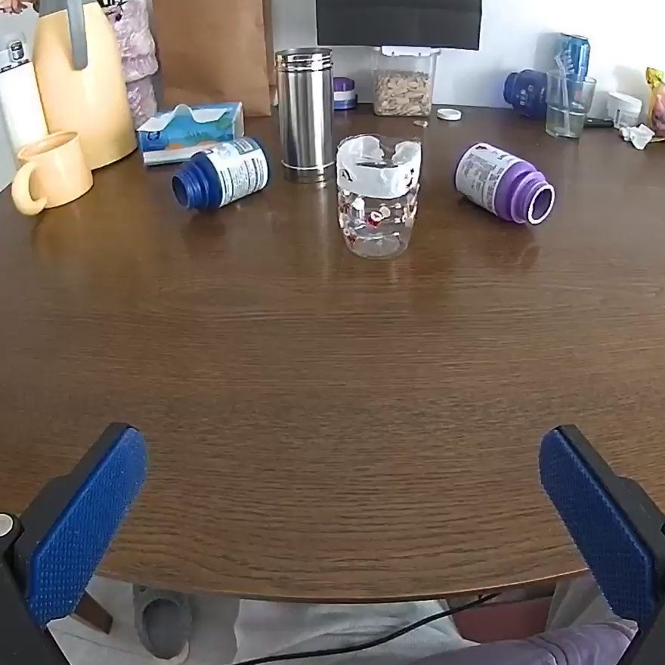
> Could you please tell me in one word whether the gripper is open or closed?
Open
> Grasp planning: width of the steel canister located at 305,114 (centimetres)? Just the number.
5.8
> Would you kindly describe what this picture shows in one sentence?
Two blue-padded gripper fingers reach over a dark brown wooden table with bottles lying on their sides, a clear glass, a metal canister, a mug and other items towards the back.
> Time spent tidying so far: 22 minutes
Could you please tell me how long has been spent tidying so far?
So far, 22 minutes have been spent tidying.
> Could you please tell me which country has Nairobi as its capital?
Kenya
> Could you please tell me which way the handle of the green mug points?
Left, but the mug is pale orange.
